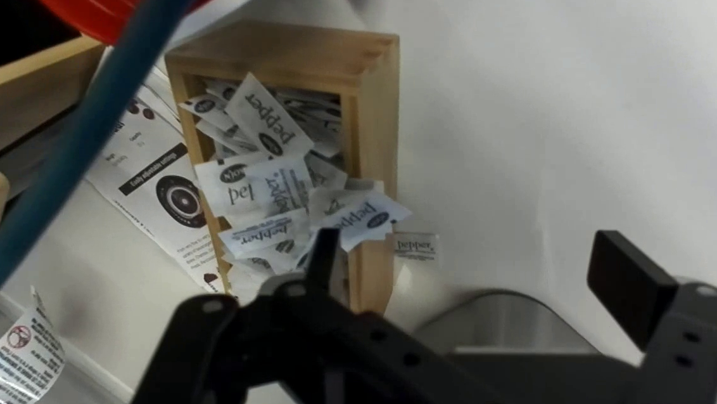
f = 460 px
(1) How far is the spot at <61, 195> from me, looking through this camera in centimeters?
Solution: 11.4
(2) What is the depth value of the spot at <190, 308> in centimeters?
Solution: 10.8
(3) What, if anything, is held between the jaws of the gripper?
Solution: Nothing appears to be held between the jaws of the gripper.
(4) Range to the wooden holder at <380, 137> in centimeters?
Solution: 22.1
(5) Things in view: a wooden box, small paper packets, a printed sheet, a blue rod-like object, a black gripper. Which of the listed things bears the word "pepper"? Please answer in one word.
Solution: Packets
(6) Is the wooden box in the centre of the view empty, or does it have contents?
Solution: The wooden box has contents, as it is filled with many small paper packets.
